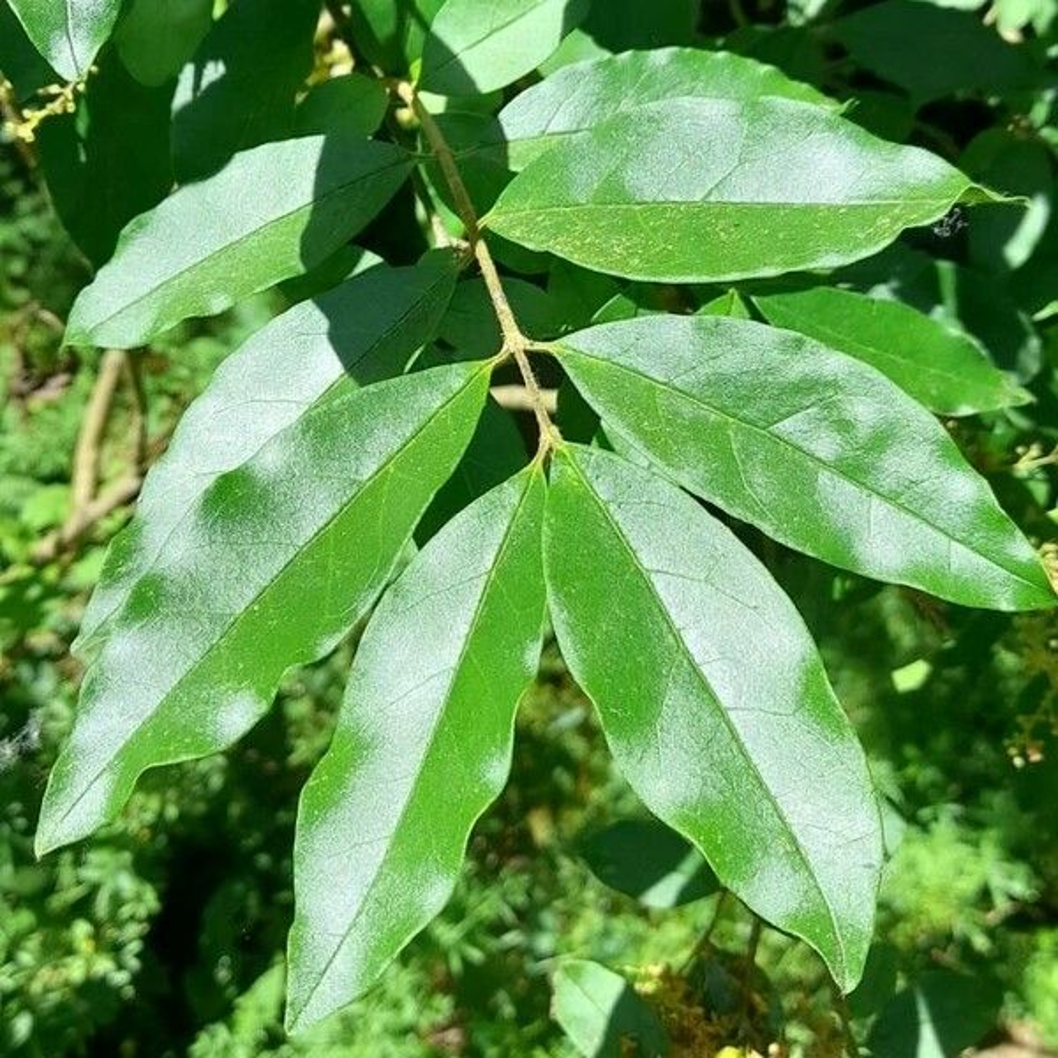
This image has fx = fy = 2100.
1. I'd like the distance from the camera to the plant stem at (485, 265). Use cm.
The depth of the plant stem at (485, 265) is 36.0 centimetres.
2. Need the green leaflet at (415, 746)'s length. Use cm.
The span of the green leaflet at (415, 746) along its longest direction is 8.7 centimetres.
